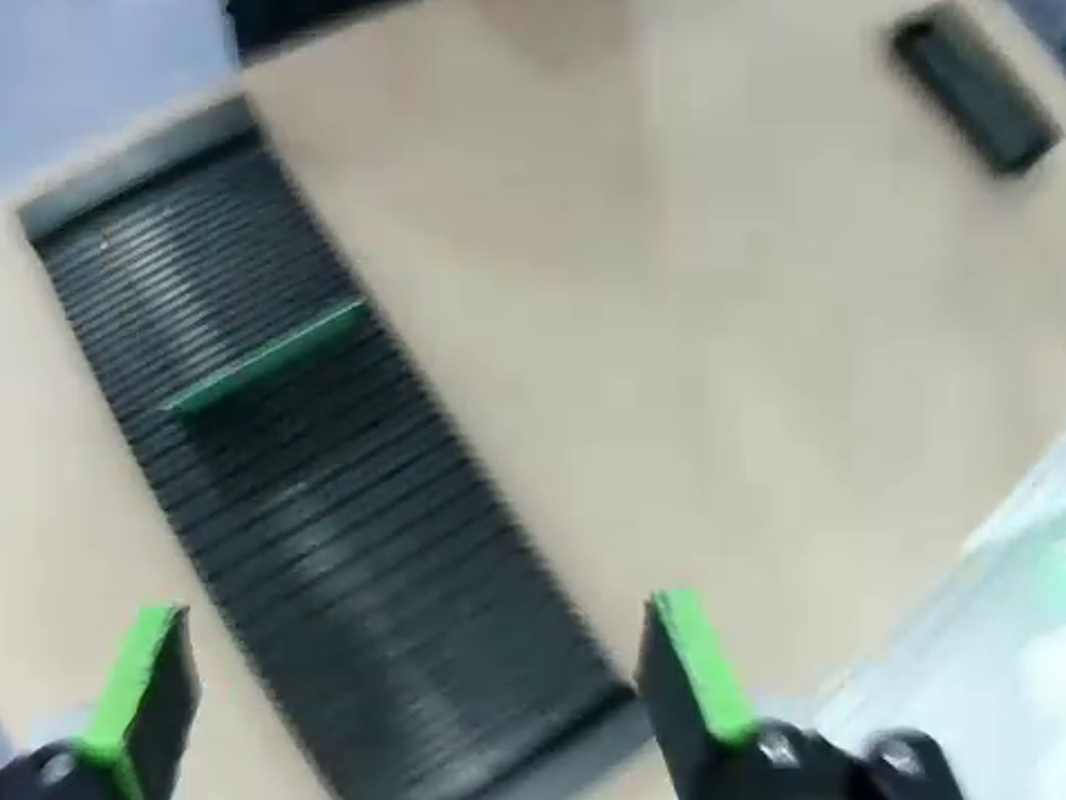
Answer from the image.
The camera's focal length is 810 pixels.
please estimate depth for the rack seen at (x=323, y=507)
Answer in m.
About 0.462 m.
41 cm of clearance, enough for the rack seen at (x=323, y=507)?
yep
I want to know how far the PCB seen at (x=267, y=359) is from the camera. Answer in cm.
Roughly 46.2 cm from the viewpoint.
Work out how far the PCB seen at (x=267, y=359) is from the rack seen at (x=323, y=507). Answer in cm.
Somewhere around 9.1 cm.
